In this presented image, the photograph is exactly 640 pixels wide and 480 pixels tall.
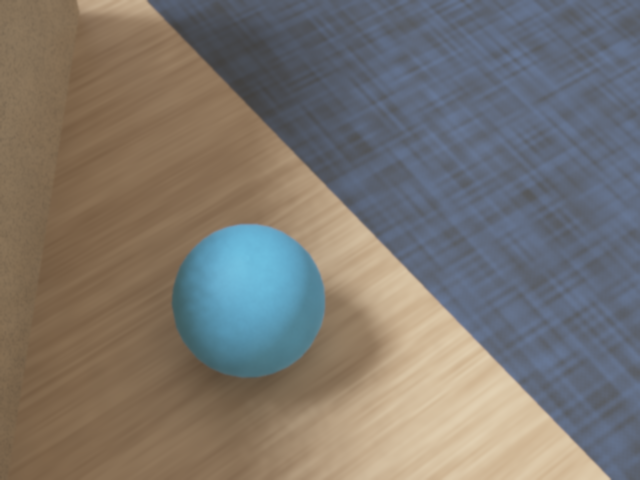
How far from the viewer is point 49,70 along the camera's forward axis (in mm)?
466

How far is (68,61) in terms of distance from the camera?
1.656 feet

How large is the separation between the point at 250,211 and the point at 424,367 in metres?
0.102

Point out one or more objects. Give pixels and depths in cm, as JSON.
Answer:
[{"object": "ball", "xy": [248, 300], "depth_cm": 37.7}]

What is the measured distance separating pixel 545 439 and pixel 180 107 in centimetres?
21.9

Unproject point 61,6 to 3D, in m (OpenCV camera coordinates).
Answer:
(-0.116, -0.105, 0.491)

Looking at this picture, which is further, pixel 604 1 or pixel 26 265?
pixel 604 1

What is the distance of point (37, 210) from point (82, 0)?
14.1 centimetres

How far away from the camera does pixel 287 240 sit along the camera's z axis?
39.6cm

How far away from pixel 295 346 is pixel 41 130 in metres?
0.148

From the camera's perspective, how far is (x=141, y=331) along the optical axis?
0.430m

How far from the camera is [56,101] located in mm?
479

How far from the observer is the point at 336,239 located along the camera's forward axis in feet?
1.498

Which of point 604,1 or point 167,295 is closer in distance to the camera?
point 167,295

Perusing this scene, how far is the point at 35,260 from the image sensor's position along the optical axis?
0.439 metres

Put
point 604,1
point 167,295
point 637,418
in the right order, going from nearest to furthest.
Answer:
point 637,418
point 167,295
point 604,1

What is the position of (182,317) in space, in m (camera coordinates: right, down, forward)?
(-0.049, 0.028, 0.389)

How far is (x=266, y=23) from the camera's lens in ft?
1.738
